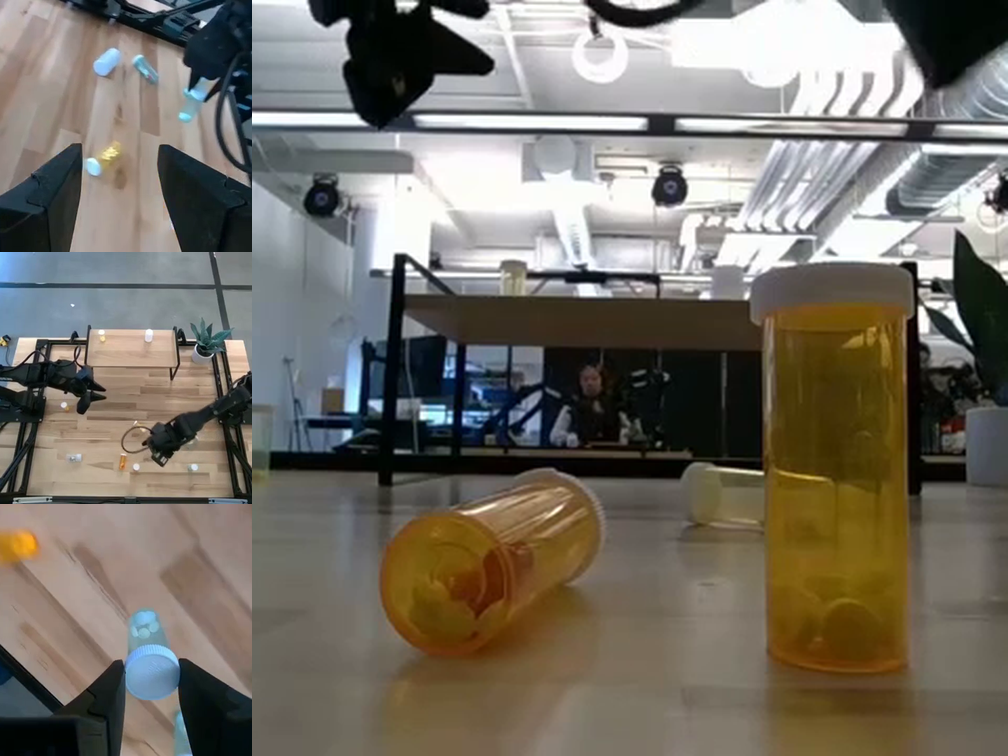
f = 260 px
[request] How far past the fingertips, in the pointing direction, is the yellow bottle at (x=104, y=157)? Give it in centimeters. Just the number.
[reply] 24.6
[request] Estimate the sideways and vertical offset of the yellow bottle at (x=104, y=157) from the gripper's line of sight. Give it in centimeters. Just the number. Count left and up as positive.
[reply] 0.7, -14.3
